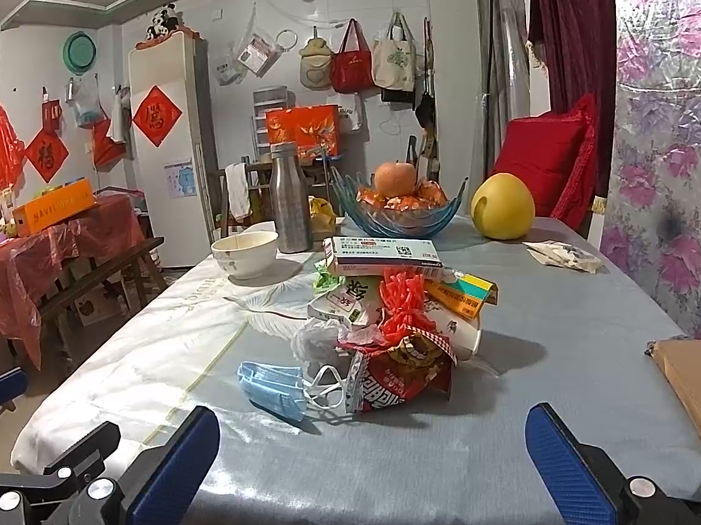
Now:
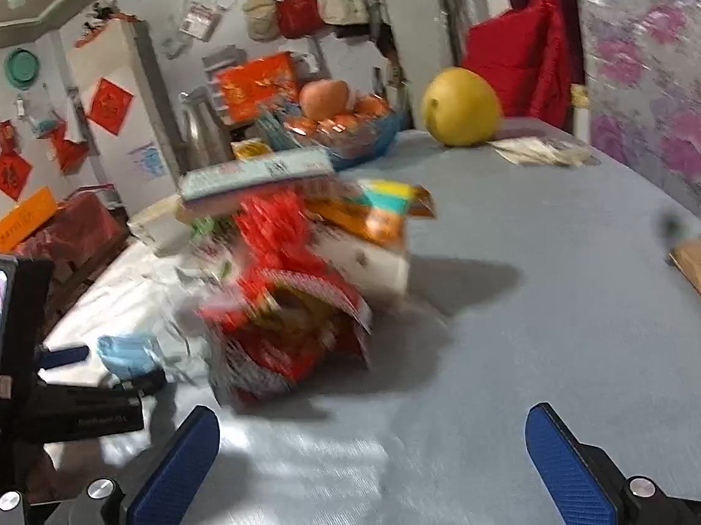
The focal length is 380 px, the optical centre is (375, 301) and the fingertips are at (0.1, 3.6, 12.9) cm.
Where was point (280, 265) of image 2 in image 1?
[412, 323]
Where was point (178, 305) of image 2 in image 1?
[308, 335]
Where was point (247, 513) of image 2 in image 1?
[376, 481]
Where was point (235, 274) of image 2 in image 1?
[364, 321]
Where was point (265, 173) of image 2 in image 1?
[397, 254]
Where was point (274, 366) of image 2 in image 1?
[392, 388]
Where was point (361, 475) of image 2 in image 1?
[454, 462]
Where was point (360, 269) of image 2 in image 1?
[451, 333]
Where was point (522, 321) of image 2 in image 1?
[547, 382]
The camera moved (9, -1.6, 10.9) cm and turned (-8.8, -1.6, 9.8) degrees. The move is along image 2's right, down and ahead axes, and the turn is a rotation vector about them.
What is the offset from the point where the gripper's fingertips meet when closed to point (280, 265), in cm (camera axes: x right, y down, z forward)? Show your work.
Same point in image 1: (412, 323)
Lens distortion: small
With the camera's turn undone = (412, 323) rotated by (8.8, 1.6, -9.8) degrees = (421, 257)
Shift in x = 421 - 280 = 141 px
Pixels from centre = 421 - 375 = 46 px
Depth = (focal length * move right - pixels from centre * move ahead) / shift = (380 * 9 - 46 * 10.9) / 141 = (3420 - 501.4) / 141 = 2918.6 / 141 = 20.7 cm
Right of the camera = (x - centre x) * depth / focal length = (280 - 375) * 20.7 / 380 = -5.2 cm
Down from the camera = (y - centre y) * depth / focal length = (265 - 301) * 20.7 / 380 = -2.0 cm
Offset = (right, down, depth) - fingertips = (-5.2, -2.0, 20.7) - (0.1, 3.6, 12.9) = (-5.3, -5.6, 7.8) cm
Would closing now pinch that exact spot? no
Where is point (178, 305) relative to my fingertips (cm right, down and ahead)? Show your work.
Same point in image 1: (308, 335)
Lens distortion: too large to triangulate
Estimated depth: about 23.7 cm
Right of the camera: about -13.6 cm
Down from the camera: about 0.3 cm
Offset = (right, down, depth) - fingertips = (-13.6, 0.3, 23.7) - (0.1, 3.6, 12.9) = (-13.7, -3.3, 10.8) cm
Would closing now pinch that exact spot? no
